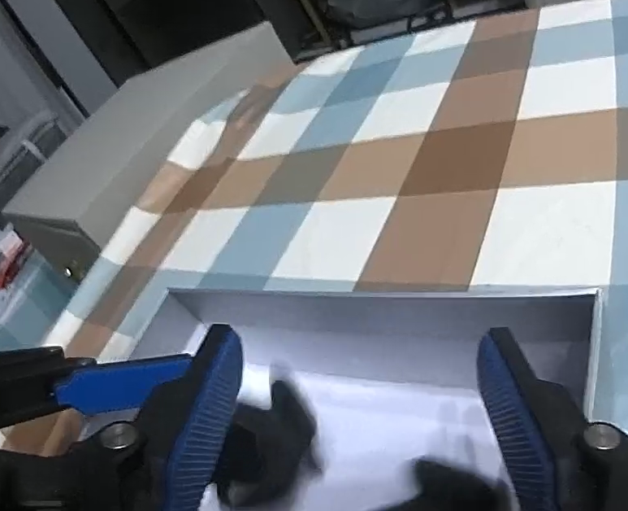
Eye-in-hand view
In camera coordinates, point (489, 194) has a depth of 0.252m.
From the viewpoint of this photo, point (153, 266) is 0.389m away.
Straight-line distance, point (375, 30) to point (489, 194): 1.712m.
Relative to the camera, point (594, 6) sits at a depth of 0.325m.
